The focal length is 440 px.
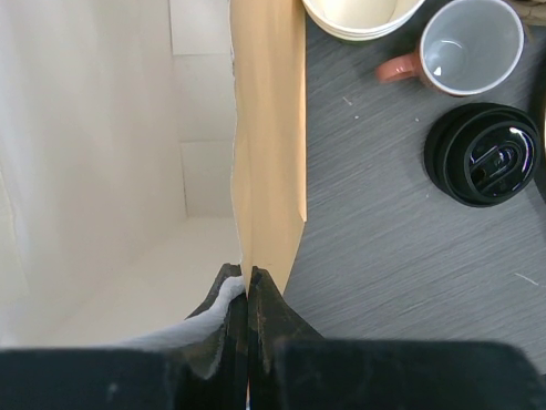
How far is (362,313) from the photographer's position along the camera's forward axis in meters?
0.457

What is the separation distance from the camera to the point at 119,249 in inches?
12.42

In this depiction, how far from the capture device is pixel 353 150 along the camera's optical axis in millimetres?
432

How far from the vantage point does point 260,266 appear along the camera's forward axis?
5.98 inches

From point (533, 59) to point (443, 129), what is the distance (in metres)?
0.101

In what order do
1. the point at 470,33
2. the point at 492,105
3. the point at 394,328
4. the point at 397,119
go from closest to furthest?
the point at 470,33, the point at 492,105, the point at 397,119, the point at 394,328

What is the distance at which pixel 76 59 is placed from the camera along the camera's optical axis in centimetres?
27.6

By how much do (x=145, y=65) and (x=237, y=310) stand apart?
29.5 centimetres

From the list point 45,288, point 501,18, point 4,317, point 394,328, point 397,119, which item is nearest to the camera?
point 4,317

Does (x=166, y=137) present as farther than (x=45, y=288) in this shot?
Yes

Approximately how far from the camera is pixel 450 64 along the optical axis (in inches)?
15.36

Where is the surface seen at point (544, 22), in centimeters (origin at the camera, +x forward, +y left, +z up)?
(34.0, -20.5, 13.8)

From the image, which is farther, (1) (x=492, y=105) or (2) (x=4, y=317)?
(1) (x=492, y=105)

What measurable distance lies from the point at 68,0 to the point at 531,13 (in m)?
0.323

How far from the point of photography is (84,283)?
0.284 m

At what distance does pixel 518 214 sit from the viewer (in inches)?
16.45

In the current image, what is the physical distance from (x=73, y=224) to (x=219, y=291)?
0.666ft

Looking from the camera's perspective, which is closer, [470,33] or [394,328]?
[470,33]

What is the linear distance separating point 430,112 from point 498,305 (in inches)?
7.95

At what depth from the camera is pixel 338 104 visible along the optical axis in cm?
42.7

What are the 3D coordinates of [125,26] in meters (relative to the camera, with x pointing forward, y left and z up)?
(0.318, 0.108, 0.131)

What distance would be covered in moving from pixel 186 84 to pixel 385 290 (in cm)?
28.1

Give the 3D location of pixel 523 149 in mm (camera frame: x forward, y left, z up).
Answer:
(368, -207, 46)
